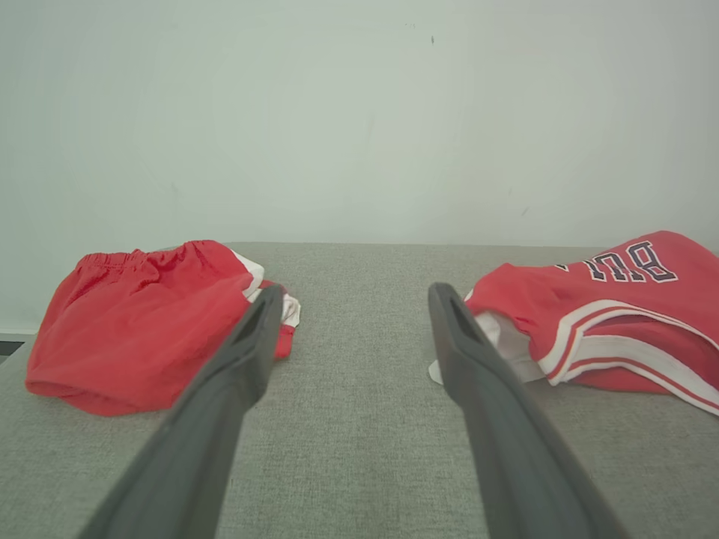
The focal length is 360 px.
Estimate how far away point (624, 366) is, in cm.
23.8
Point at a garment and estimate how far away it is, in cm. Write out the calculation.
Position in the image: (146, 308)
Endpoints: (69, 403), (199, 241)
Size in the image = sqrt((199 - 69)**2 + (403 - 241)**2) = 208 px
Real size ~ 17.9 cm
Depth = focal length * real size / size in the image = 360 * 17.9 / 208 = 31.0 cm
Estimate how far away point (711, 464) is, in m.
0.20
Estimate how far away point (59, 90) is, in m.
0.52
